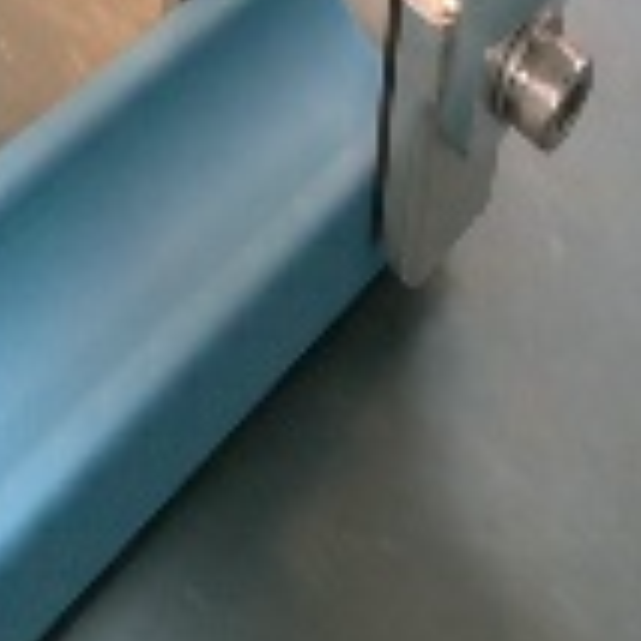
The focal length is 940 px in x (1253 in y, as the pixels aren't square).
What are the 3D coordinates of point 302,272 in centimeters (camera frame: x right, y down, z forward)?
(-0.3, -0.6, 14.3)

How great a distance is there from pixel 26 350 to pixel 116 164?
0.085 feet

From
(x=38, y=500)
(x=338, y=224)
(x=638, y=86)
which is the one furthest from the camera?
(x=638, y=86)

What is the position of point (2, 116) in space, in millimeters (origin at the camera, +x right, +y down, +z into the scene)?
(-55, -27, 160)

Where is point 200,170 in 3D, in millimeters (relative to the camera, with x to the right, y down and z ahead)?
(-19, -17, 144)

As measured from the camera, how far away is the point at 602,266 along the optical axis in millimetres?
159

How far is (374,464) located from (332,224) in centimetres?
2.8

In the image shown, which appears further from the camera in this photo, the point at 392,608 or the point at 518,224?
the point at 518,224

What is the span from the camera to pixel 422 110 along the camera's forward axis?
12.7cm

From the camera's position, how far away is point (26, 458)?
0.403 ft

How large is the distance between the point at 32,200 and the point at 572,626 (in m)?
0.088

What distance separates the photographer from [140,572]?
0.129m

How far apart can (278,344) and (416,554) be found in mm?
31

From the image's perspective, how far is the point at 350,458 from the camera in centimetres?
14.0

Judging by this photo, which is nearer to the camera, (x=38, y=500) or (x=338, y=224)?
(x=38, y=500)

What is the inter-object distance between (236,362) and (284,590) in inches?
1.01

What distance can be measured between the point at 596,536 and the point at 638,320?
0.101 ft

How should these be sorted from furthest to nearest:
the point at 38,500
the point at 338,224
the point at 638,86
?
the point at 638,86
the point at 338,224
the point at 38,500

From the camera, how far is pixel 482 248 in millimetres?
158

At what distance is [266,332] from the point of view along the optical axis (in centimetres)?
14.1

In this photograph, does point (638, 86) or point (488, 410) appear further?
point (638, 86)

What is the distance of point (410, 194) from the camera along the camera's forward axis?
0.454ft

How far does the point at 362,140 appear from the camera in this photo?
15.2 cm
